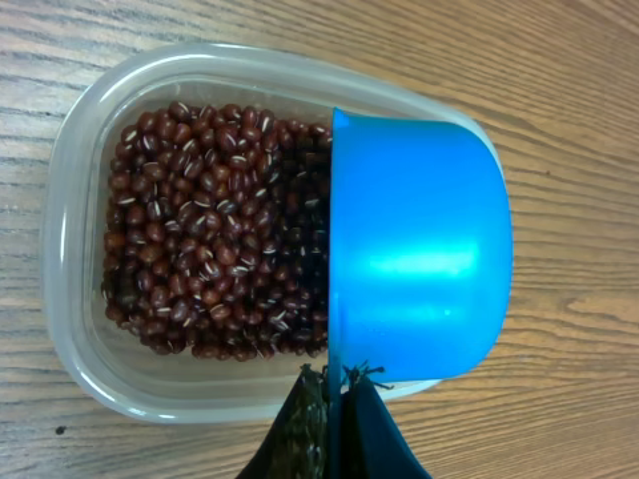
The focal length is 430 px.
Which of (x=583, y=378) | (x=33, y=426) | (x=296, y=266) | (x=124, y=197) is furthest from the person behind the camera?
(x=583, y=378)

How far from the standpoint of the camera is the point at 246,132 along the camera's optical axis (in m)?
0.155

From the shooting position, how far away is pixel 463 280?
108 mm

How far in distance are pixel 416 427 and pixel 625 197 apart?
0.797 ft

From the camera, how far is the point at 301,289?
0.165 m

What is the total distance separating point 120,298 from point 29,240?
2.31 inches

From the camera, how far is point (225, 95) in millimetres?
144

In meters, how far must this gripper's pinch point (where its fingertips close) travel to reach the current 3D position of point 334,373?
0.012

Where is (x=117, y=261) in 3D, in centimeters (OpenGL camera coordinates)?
(-6.6, -0.7, -14.7)

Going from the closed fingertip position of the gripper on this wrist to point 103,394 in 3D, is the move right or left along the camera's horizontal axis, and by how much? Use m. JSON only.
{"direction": "left", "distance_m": 0.066}

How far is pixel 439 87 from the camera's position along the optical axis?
0.786ft

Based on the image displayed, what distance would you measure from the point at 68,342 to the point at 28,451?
0.346 feet

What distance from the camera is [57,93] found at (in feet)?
0.558

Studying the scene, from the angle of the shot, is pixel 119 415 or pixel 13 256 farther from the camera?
pixel 119 415

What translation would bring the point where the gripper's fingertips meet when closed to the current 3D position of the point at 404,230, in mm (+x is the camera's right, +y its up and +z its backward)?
(16, 37, -12)

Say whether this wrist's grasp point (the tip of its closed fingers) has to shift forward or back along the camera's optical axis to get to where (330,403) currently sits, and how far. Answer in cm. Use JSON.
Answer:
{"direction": "back", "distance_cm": 1.7}

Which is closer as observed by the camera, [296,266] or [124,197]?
[124,197]

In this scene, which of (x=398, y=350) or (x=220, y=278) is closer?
(x=398, y=350)

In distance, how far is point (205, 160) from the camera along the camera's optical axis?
152mm

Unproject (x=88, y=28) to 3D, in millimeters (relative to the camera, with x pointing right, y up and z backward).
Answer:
(-89, 81, -170)

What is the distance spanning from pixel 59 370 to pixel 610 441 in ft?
1.437

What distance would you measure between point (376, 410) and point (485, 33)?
0.807 ft

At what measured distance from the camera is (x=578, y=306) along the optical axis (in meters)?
0.323

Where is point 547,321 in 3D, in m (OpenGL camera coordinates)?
(0.170, -0.061, -0.310)

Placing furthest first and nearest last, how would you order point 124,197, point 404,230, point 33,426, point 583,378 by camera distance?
point 583,378 > point 33,426 > point 124,197 > point 404,230

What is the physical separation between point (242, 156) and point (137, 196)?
37 mm

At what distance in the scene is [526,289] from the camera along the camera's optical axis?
0.295m
